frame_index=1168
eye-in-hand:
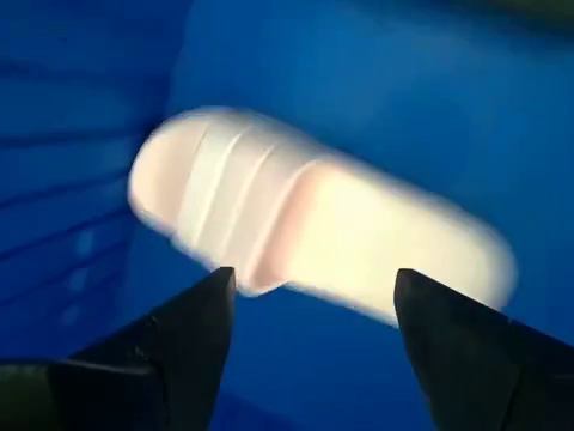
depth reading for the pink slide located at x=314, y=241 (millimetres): 247
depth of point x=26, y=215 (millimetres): 194
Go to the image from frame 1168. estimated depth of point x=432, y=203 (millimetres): 249
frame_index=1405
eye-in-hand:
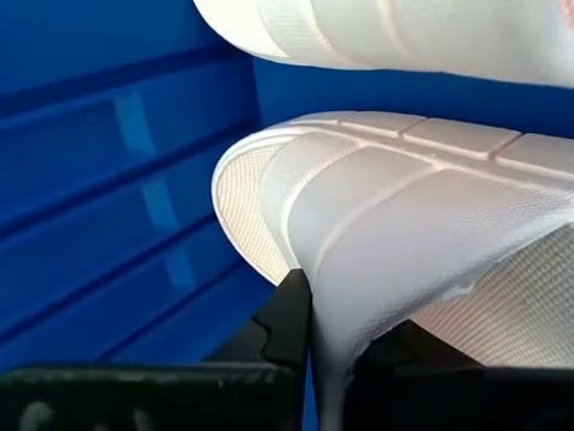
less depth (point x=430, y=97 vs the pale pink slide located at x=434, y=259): pale pink slide located at x=434, y=259
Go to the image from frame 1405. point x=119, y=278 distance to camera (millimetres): 136
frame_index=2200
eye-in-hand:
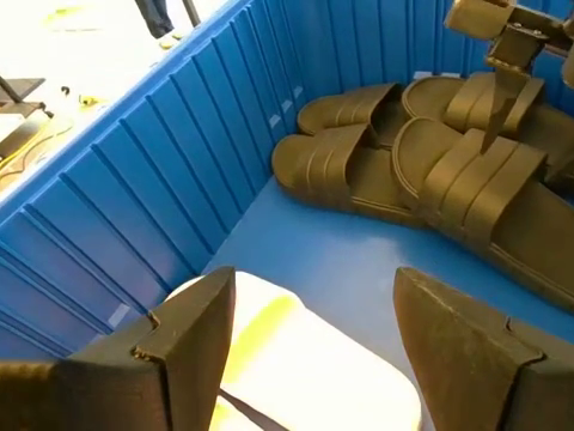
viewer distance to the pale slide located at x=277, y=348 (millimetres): 320
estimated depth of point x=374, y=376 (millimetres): 292
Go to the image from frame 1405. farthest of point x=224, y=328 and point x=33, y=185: point x=224, y=328
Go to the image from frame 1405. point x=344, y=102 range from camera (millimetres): 132
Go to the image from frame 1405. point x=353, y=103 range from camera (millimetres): 130
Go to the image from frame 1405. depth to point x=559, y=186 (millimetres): 78
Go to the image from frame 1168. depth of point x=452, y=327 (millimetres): 77
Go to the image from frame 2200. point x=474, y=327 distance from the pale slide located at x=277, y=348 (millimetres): 269
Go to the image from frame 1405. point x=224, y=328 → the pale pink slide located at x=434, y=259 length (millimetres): 131
